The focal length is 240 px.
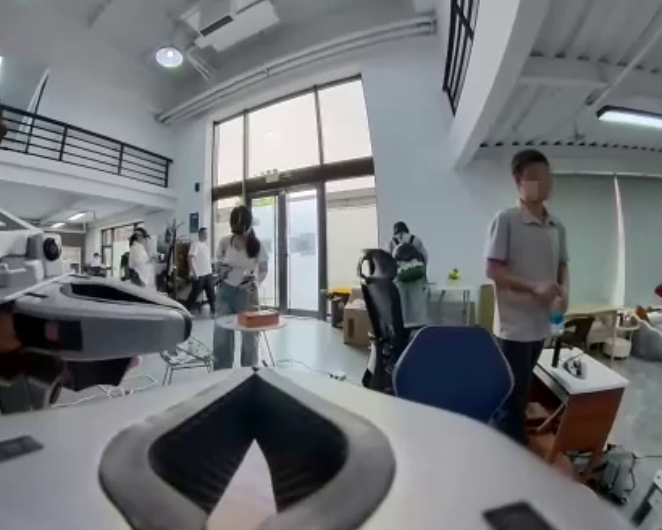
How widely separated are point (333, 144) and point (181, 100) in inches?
149.72

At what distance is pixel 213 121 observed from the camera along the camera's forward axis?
4429 millimetres

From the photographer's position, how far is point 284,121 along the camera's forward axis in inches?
164.72

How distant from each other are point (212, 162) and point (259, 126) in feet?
4.166

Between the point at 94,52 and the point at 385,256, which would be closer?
the point at 385,256

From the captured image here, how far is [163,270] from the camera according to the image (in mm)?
4100

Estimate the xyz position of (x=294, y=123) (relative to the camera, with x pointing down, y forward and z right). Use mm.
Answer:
(-2654, 4140, -572)

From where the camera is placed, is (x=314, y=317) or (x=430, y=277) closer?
(x=430, y=277)

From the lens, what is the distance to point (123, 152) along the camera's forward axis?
3401mm

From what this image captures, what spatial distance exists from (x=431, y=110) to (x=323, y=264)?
291.4 cm

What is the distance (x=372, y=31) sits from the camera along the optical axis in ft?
9.900

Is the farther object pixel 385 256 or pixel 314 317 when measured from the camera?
pixel 314 317

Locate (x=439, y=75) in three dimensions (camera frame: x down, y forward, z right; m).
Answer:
(-2.817, 3.196, 1.854)

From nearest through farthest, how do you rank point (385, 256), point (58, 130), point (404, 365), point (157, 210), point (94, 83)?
1. point (404, 365)
2. point (385, 256)
3. point (58, 130)
4. point (94, 83)
5. point (157, 210)

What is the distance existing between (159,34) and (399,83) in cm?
458.1

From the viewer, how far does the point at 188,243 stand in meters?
4.113

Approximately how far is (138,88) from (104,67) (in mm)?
893

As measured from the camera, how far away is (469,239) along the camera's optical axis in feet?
10.762

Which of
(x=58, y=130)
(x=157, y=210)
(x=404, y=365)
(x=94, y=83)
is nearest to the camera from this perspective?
(x=404, y=365)

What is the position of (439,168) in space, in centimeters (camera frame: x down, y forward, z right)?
(-130.7, 333.6, 158.4)

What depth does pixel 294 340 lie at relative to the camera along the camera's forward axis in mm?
3037

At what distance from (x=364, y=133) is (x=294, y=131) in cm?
128.7

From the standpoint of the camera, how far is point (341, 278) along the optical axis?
406.2cm
